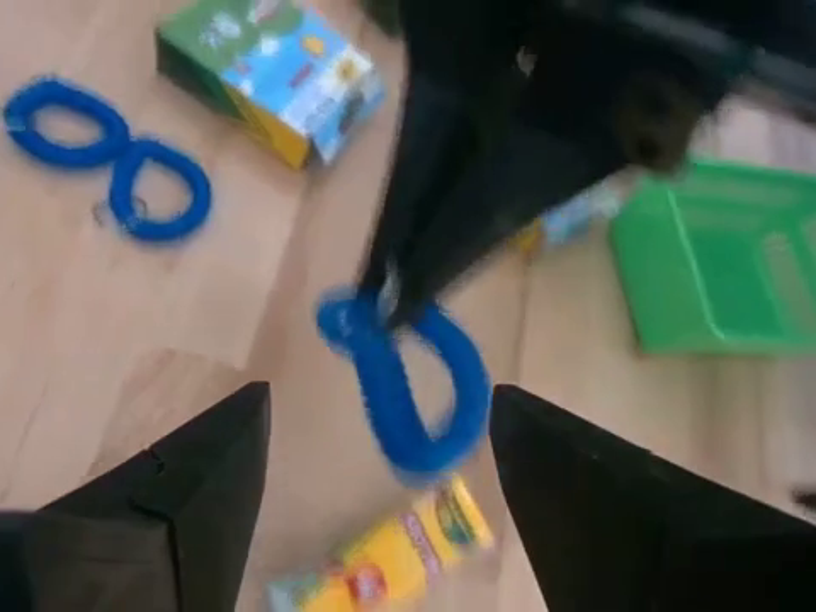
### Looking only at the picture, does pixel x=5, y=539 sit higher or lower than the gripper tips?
In the picture, pixel x=5, y=539 appears lower than the gripper tips.

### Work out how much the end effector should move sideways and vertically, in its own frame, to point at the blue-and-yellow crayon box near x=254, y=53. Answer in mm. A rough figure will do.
Move the gripper 57 mm left and 80 mm up.

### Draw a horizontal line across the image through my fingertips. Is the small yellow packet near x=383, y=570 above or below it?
In the image, the small yellow packet near x=383, y=570 is below the fingertips.

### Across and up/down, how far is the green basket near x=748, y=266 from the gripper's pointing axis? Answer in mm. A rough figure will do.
The sideways and vertical offset from the gripper's axis to the green basket near x=748, y=266 is 269 mm right and 49 mm down.

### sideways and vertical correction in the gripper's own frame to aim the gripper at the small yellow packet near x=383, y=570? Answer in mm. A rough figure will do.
The in-plane displacement from the gripper axis to the small yellow packet near x=383, y=570 amounts to 6 mm right and 119 mm down.

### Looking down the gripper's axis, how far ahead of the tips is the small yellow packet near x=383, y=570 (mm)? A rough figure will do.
Estimated 74 mm.

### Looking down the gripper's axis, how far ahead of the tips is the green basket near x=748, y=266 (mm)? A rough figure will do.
Estimated 268 mm.

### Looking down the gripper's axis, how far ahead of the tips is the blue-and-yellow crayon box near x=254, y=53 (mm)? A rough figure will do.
Estimated 221 mm.

